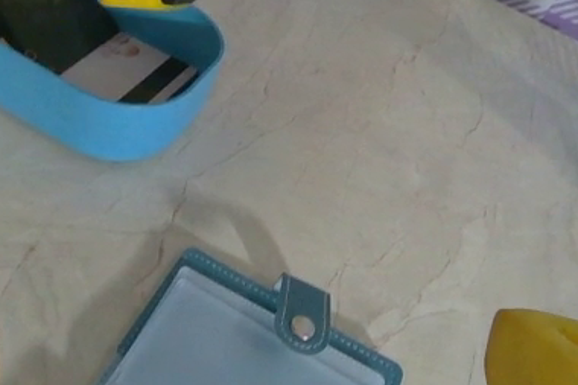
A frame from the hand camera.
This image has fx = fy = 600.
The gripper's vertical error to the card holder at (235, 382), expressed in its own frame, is 11 cm down.
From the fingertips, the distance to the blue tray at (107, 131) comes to 18 cm.
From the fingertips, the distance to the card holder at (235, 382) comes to 14 cm.
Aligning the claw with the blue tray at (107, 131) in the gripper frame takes 6 cm left and 5 cm down.
